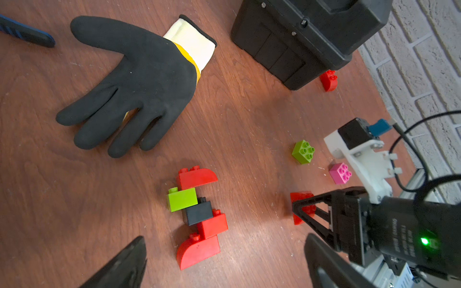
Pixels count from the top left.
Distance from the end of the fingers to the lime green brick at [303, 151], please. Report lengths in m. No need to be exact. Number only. 0.26
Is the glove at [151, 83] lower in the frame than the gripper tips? no
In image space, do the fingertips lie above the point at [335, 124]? no
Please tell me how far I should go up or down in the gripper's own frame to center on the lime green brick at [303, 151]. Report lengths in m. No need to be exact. 0.06 down
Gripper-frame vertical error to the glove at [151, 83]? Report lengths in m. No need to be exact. 0.06 up
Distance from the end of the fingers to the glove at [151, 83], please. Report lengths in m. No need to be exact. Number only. 0.22
